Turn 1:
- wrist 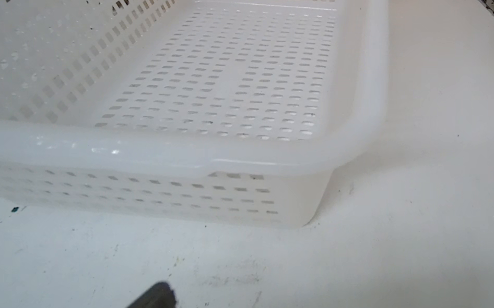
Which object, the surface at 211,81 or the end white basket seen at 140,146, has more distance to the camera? The surface at 211,81.
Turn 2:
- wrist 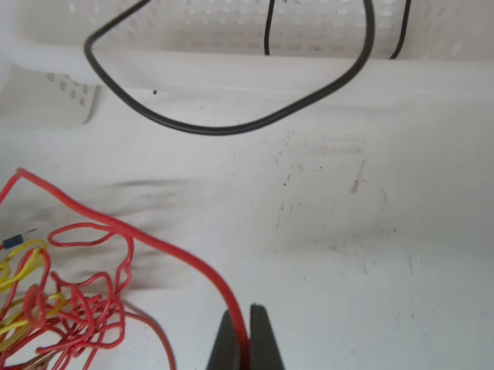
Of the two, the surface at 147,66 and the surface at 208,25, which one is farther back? The surface at 208,25.
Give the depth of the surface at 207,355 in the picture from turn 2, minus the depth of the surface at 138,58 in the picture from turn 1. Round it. -16 centimetres.
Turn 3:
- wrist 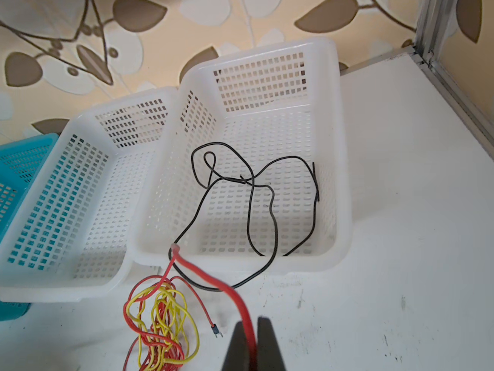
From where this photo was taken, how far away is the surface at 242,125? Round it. 49 centimetres.
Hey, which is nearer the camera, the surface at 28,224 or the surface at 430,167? The surface at 430,167.
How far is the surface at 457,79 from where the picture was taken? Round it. 45 centimetres.
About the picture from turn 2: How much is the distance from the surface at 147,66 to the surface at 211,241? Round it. 13 centimetres.
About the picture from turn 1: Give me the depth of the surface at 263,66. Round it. 34 centimetres.
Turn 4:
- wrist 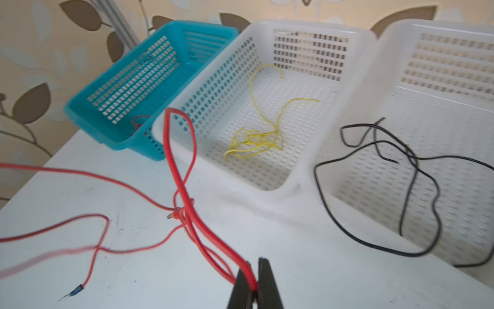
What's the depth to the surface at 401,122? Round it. 34 centimetres.
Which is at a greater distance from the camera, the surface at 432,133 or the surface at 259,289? The surface at 432,133.
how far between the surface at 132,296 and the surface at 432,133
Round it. 53 centimetres.
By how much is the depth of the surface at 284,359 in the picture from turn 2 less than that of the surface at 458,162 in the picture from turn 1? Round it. 4 centimetres.
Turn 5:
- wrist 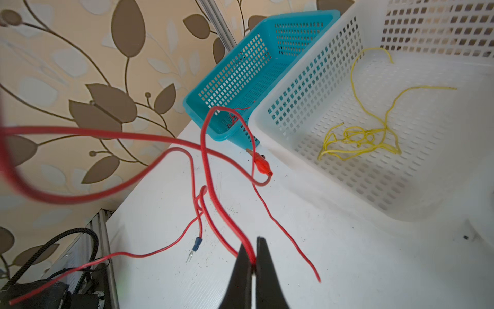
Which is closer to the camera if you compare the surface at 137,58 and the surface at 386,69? The surface at 386,69.
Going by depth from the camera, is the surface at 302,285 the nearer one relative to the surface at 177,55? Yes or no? Yes.
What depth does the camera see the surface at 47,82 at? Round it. 42 centimetres.
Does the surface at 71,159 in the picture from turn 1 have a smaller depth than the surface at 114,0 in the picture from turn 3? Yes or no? Yes.
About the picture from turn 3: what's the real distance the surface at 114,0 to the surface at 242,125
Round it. 27 centimetres.
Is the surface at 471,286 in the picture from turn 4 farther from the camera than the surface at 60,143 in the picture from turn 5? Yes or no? No.
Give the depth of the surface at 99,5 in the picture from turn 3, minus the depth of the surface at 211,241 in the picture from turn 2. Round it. 18 centimetres.
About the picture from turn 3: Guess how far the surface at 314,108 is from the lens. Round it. 45 centimetres.
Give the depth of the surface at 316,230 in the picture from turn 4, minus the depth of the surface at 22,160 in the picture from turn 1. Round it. 14 centimetres.
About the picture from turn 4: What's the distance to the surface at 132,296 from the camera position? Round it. 31 centimetres.
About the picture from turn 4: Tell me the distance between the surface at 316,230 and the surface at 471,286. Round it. 16 centimetres.
